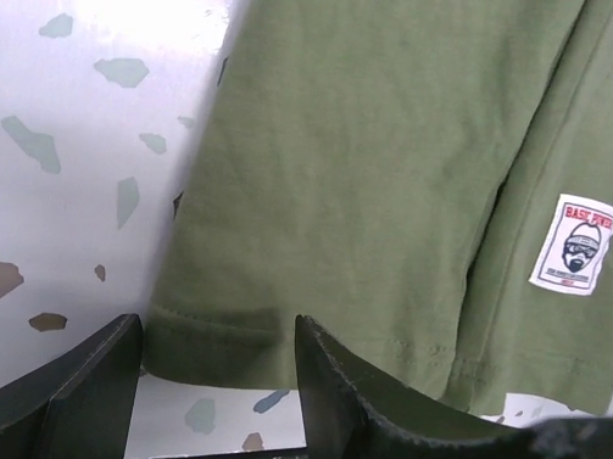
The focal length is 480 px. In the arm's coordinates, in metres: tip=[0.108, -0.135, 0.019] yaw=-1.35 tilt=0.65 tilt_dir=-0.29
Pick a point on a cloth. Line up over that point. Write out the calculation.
Cloth: pixel (413, 102)
Where the gripper would land: (205, 312)
Error right in the picture ≈ 0.076 m
Error up in the picture ≈ 0.068 m
Picture right, in the arm's axes = (cos(yaw), sin(yaw)) = (cos(-1.35), sin(-1.35)) = (0.219, -0.976)
Picture up, in the arm's axes = (-sin(yaw), cos(yaw)) = (0.976, 0.219)
Move = error right · picture right + error up · picture up = 0.076 · (0.219, -0.976) + 0.068 · (0.976, 0.219) = (0.083, -0.059) m
Target = tip + move = (0.108, -0.135) + (0.083, -0.059) = (0.191, -0.194) m
Length of the move = √(0.083² + (-0.059)²) = 0.102 m
Lined up to begin with (within 0.02 m)? 0.102 ≥ 0.02, so no
